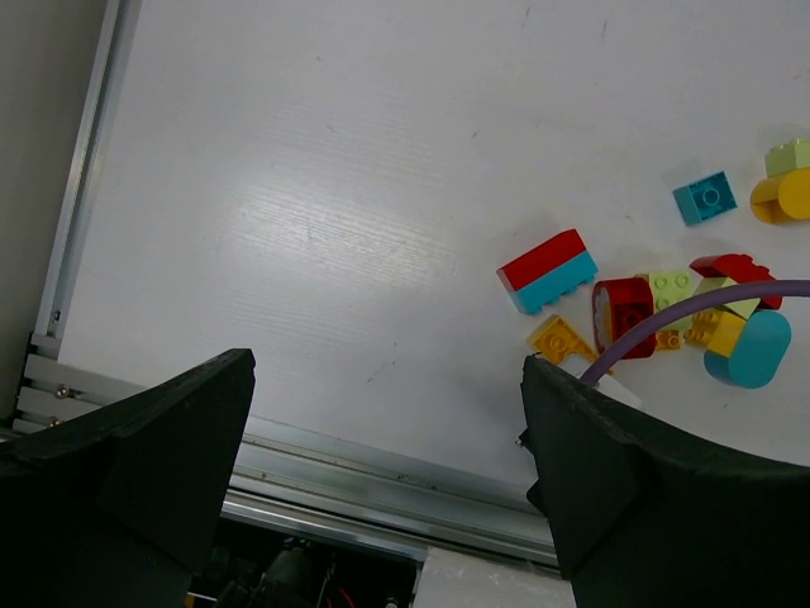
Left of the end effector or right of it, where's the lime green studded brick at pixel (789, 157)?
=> Right.
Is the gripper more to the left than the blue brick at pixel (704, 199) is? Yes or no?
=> Yes.
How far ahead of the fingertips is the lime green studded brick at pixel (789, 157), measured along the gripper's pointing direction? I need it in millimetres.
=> Roughly 252 mm.
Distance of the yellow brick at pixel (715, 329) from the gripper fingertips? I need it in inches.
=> Roughly 13.2 in.
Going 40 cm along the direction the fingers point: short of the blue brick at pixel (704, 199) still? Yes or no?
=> No.
